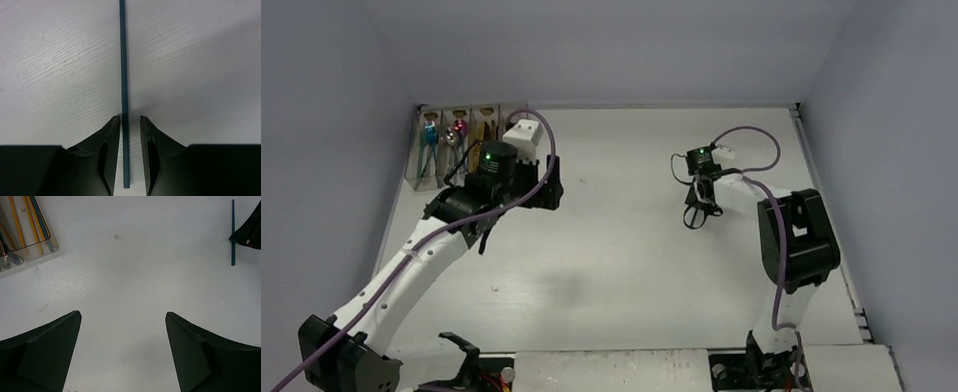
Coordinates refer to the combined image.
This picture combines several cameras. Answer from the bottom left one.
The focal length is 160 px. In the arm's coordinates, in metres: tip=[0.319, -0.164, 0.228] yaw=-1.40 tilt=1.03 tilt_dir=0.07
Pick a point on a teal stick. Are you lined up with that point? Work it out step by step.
Teal stick: pixel (233, 232)
Spot straight below the gripper: (110, 316)
Error right in the picture ~ 0.319 m
Error up in the picture ~ 0.225 m
Picture right, in the arm's axes = (cos(yaw), sin(yaw)) = (cos(-1.40), sin(-1.40)) = (0.170, -0.985)
Picture up, in the arm's axes = (-sin(yaw), cos(yaw)) = (0.985, 0.170)
Move = error right * picture right + error up * picture up = 0.319 * (0.170, -0.985) + 0.225 * (0.985, 0.170) = (0.276, -0.276) m
New position = tip + move = (0.319, -0.164) + (0.276, -0.276) = (0.595, -0.440) m
Length of the move = sqrt(0.276**2 + (-0.276)**2) = 0.390 m
Lined up (within 0.02 m)? 0.390 >= 0.02, so no
